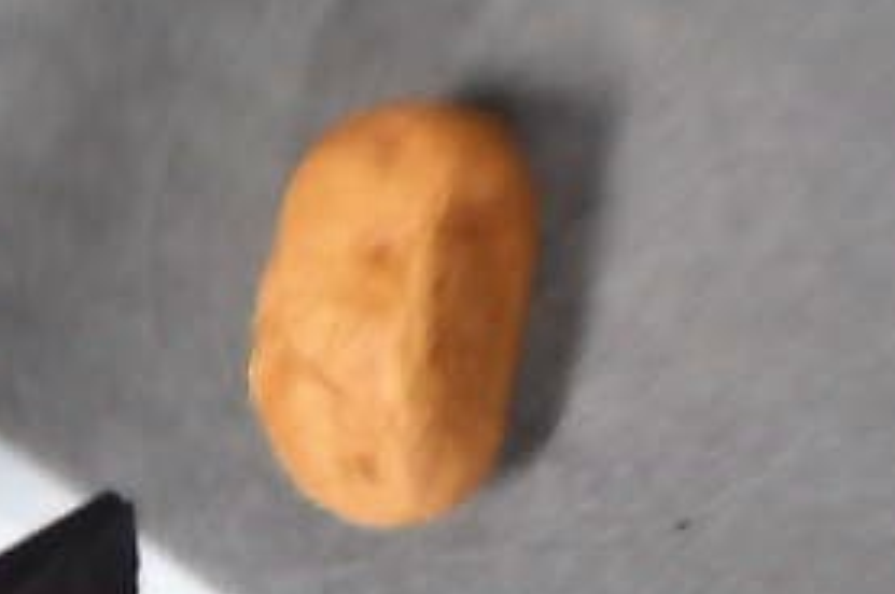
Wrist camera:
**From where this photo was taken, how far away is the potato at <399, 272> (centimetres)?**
29.3cm.

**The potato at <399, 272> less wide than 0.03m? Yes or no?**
No.

